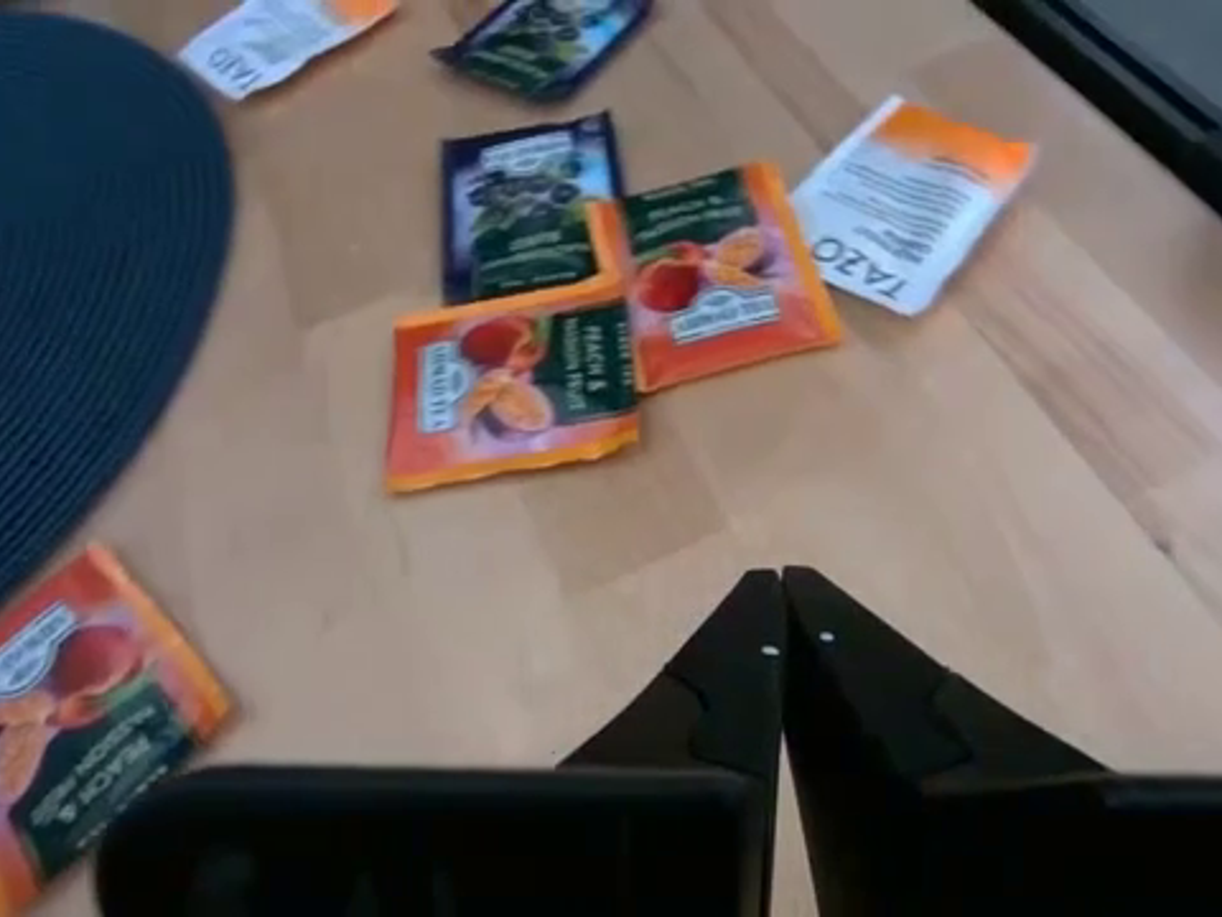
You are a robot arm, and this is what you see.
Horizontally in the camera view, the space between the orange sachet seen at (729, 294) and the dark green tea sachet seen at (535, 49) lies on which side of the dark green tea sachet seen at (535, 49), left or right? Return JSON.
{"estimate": "right"}
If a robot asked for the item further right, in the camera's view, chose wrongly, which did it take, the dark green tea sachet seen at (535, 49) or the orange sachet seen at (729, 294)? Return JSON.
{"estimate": "the dark green tea sachet"}
